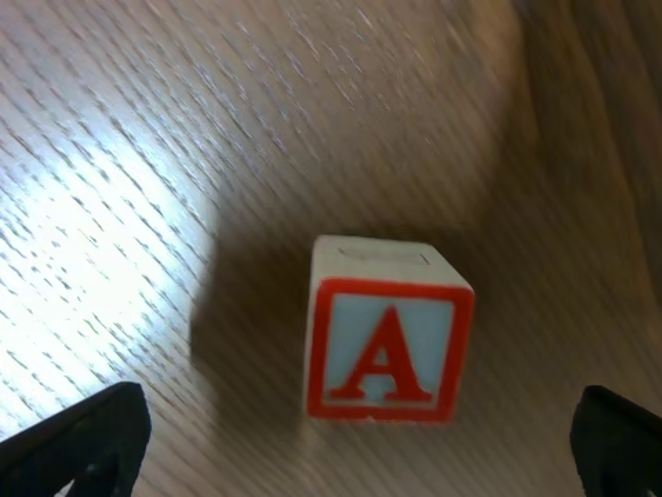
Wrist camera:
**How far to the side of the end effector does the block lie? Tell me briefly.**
Just about 0.7 cm right.

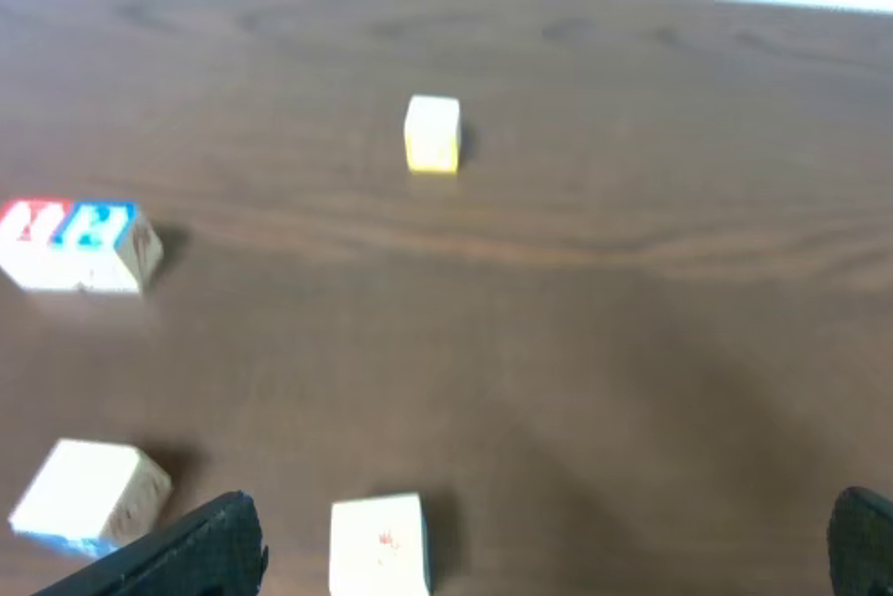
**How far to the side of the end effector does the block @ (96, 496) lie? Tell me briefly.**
Just about 15.1 cm left.

